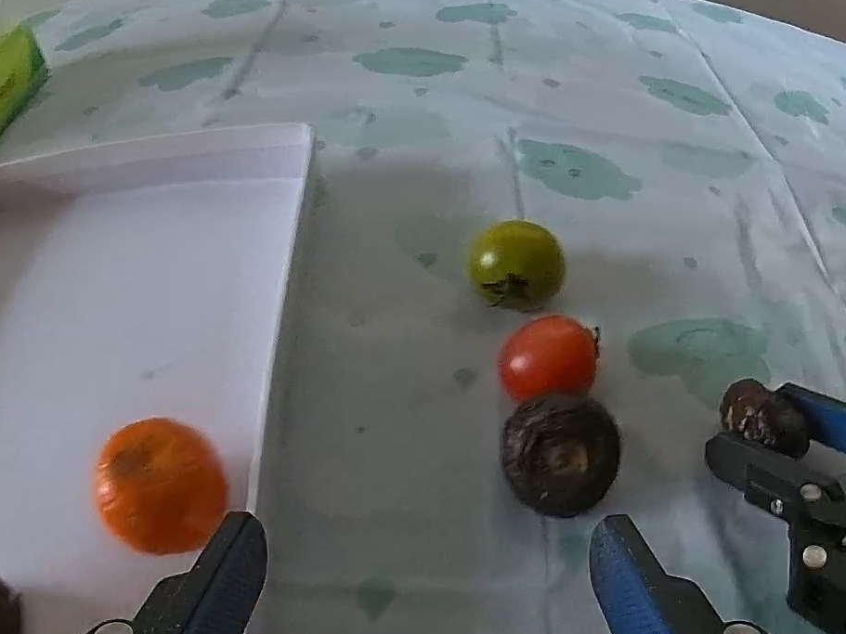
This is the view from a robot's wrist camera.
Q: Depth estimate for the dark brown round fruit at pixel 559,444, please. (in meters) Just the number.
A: 0.167
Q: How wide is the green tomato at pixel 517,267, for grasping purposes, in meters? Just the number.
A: 0.036
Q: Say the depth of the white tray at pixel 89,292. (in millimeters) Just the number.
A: 223
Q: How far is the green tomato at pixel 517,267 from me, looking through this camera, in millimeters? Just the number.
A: 201
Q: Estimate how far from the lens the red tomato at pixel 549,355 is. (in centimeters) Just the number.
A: 18.2
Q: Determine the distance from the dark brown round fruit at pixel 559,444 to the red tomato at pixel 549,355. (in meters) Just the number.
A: 0.031
